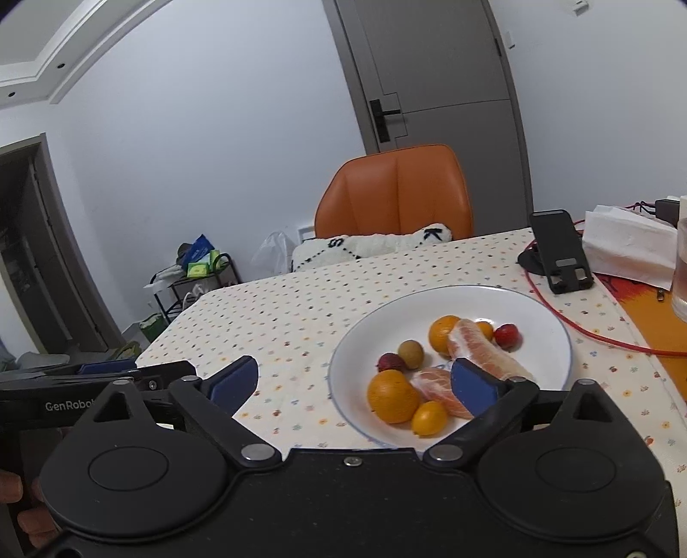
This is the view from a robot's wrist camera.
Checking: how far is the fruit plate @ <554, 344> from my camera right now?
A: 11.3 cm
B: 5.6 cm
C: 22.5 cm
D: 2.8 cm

C

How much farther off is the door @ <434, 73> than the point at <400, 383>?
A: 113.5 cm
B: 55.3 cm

A

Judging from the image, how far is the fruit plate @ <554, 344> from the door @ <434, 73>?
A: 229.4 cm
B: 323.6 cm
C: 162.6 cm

C

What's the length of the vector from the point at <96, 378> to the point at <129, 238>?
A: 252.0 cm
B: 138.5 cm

A

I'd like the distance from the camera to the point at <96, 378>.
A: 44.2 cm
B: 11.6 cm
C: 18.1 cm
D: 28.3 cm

B

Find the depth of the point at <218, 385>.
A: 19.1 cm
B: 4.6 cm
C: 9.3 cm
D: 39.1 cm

C

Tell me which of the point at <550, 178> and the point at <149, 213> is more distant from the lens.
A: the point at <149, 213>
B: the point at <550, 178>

A

